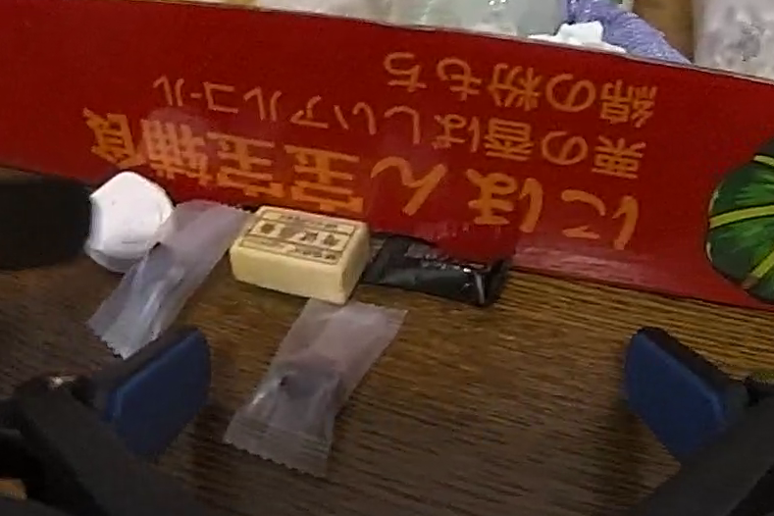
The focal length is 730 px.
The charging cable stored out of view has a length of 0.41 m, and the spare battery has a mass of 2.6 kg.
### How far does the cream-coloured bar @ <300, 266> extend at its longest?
Probably 3.4 cm.

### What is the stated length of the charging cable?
The stated length of the charging cable is 0.41 m.

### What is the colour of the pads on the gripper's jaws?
The pads on the gripper's jaws are blue.

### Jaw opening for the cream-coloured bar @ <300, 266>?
Probably around 2.2 cm.

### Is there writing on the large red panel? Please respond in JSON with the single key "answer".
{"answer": "yes"}

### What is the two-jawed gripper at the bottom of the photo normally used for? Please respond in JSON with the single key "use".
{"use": "grasping and holding objects"}

